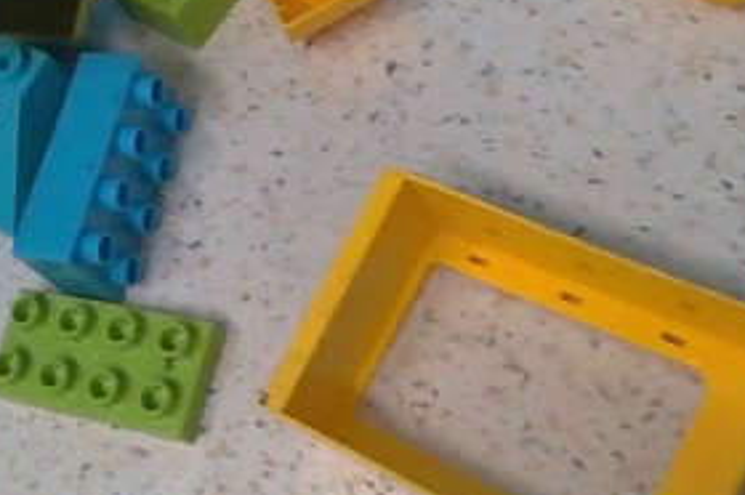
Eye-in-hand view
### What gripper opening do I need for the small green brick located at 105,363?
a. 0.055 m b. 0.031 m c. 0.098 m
b

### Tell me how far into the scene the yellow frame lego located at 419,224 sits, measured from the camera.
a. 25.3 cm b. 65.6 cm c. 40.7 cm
a

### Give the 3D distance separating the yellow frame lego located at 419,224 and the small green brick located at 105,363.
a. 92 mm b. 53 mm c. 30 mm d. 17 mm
a

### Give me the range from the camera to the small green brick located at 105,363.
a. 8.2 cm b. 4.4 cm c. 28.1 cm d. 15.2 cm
c

